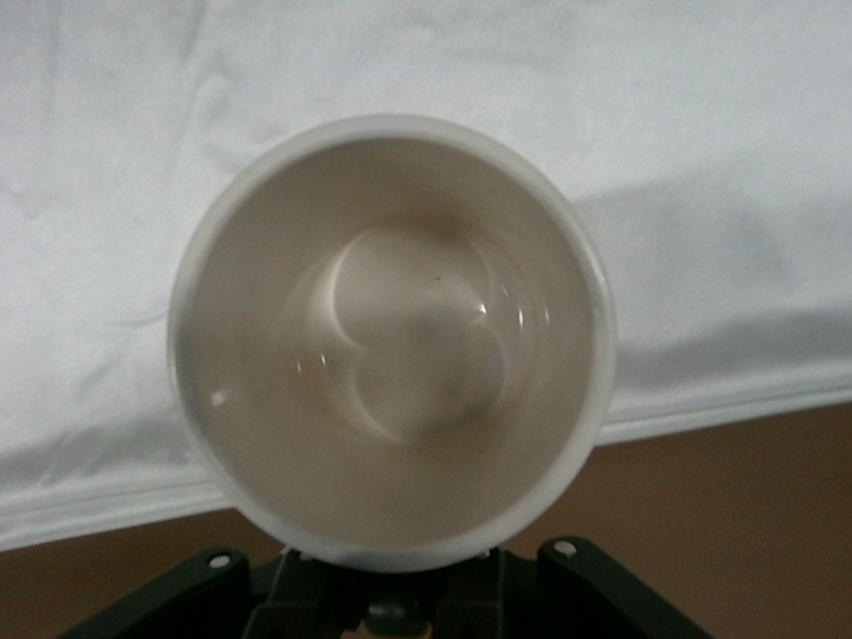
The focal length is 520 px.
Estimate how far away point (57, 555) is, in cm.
29.7
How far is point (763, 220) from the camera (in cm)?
23.5
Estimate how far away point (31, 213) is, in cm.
27.3
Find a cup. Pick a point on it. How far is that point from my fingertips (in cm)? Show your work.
Where the fingertips would meet: at (395, 509), depth ≈ 16.4 cm
Cup: at (392, 322), depth ≈ 18.4 cm
Forward = object depth - fingertip depth = 18.4 - 16.4 = 2.0 cm
Right of the fingertips ≈ -0.2 cm
Down from the fingertips ≈ -5.9 cm
Distance = sqrt(forward^2 + right^2 + down^2) = sqrt(2.0^2 + (-0.2)^2 + (-5.9)^2) = 6.2 cm
